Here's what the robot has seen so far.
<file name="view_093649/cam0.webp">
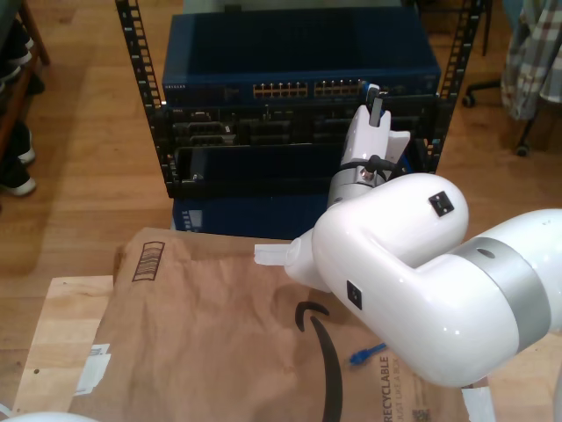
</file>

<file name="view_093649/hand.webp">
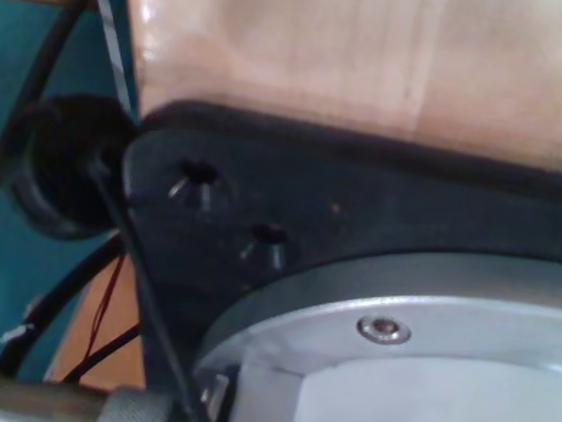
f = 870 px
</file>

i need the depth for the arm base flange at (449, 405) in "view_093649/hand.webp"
Estimated at 13.5 centimeters.
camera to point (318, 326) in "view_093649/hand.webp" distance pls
Maybe 14.3 centimeters.
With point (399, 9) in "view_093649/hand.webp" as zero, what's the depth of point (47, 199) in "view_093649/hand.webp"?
Depth difference is 3.3 centimeters.
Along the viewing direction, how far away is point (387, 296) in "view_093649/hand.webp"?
It's 13.4 centimeters away.
